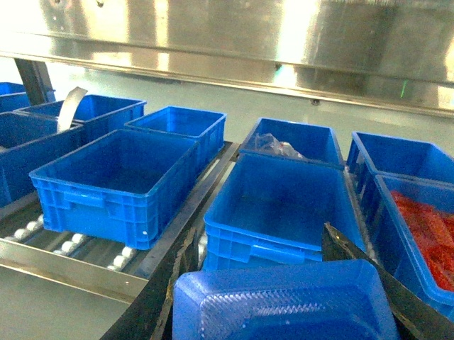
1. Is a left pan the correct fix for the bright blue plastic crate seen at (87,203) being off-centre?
yes
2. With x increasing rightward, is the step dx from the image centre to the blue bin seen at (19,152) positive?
no
